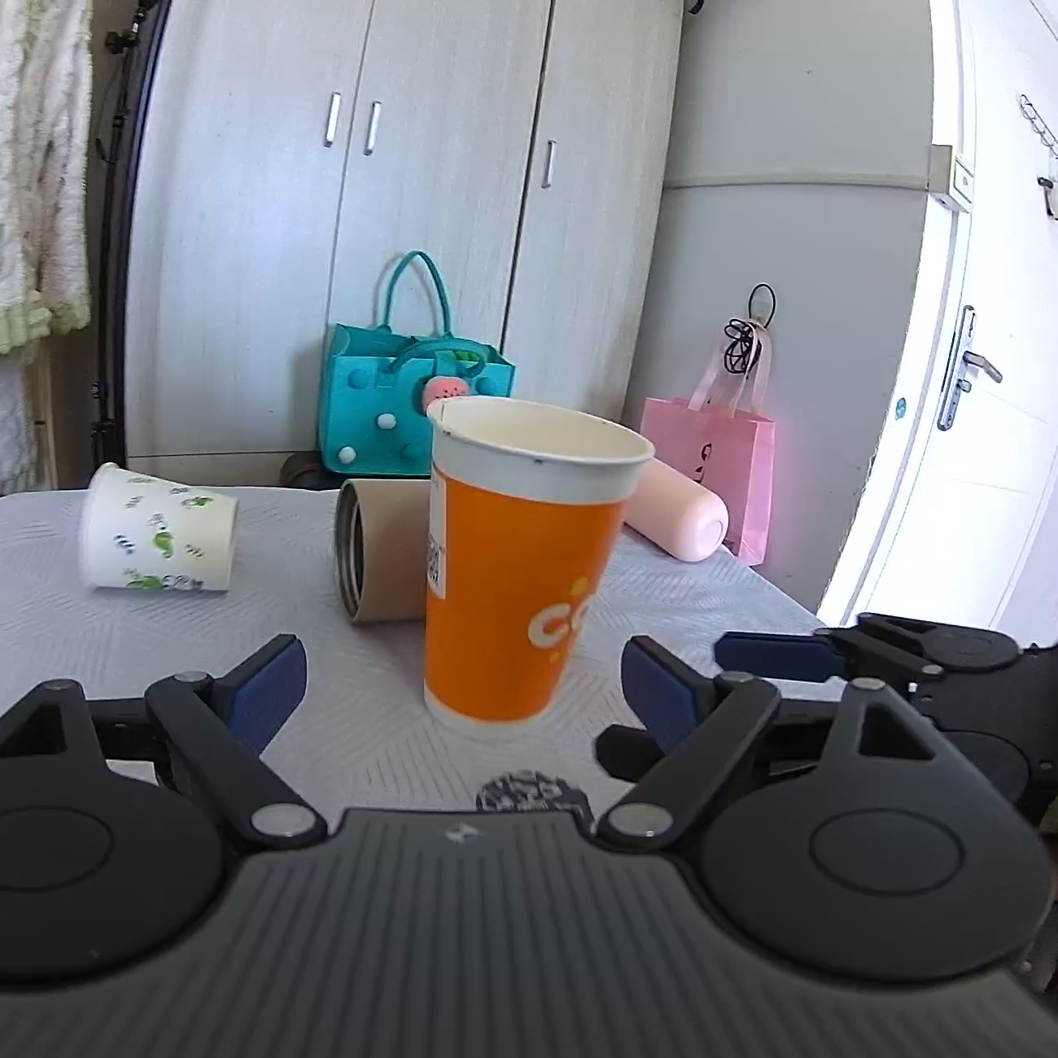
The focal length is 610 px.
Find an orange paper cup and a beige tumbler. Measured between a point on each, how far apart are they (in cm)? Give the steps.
Orange paper cup: pixel (516, 570), depth ≈ 21.5 cm
Beige tumbler: pixel (377, 561), depth ≈ 29.0 cm
Gap across the image ≈ 5.9 cm
Depth gap = 29.0 - 21.5 = 7.5 cm
Straight-line distance = √(gap across the image² + depth gap²) = √(5.9² + 7.5²) = 9.5 cm
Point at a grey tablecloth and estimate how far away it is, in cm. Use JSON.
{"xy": [42, 651], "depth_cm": 24.2}
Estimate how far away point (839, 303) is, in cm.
81.1
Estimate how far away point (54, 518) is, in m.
0.35
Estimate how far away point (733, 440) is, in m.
0.97
